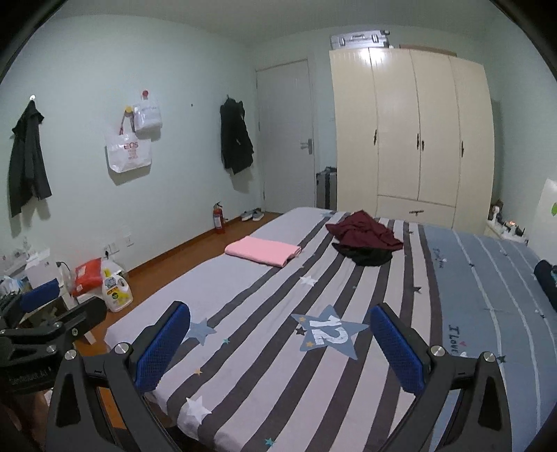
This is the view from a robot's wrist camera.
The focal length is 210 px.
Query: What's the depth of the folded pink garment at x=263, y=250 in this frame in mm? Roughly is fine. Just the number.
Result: 932
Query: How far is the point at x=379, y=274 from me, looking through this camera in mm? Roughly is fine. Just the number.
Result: 739
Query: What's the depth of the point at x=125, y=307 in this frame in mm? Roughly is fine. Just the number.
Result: 1217
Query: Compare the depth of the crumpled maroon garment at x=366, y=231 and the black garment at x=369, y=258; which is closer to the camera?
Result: black garment
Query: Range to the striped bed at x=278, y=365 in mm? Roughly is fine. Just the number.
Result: 434
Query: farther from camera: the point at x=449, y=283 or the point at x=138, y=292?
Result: point at x=138, y=292
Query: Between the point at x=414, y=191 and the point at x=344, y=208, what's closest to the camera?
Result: point at x=414, y=191
